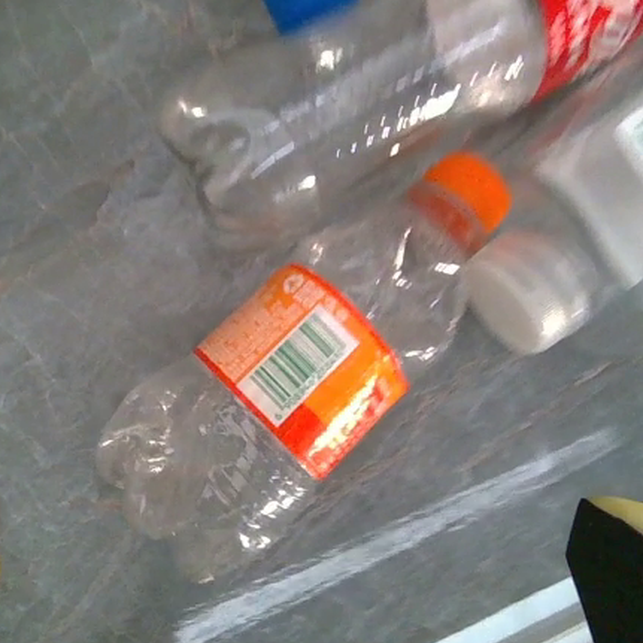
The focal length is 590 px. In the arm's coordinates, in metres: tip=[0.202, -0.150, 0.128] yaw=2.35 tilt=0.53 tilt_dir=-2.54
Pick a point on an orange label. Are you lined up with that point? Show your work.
Orange label: pixel (297, 354)
Going straight down, the gripper lands at: (256, 454)
Gap right in the picture ≈ 0.012 m
Gap up in the picture ≈ 0.028 m
Picture right, in the arm's axes = (cos(yaw), sin(yaw)) = (cos(2.35), sin(2.35)) = (-0.703, 0.711)
Picture up, in the arm's axes = (-sin(yaw), cos(yaw)) = (-0.711, -0.703)
Move = gap right × picture right + gap up × picture up = 0.012 × (-0.703, 0.711) + 0.028 × (-0.711, -0.703) = (-0.028, -0.011) m
Target = tip + move = (0.202, -0.150) + (-0.028, -0.011) = (0.174, -0.161) m
Distance to move = √((-0.028)² + (-0.011)²) = 0.030 m
Lined up (within 0.02 m)? 0.030 ≥ 0.02, so no
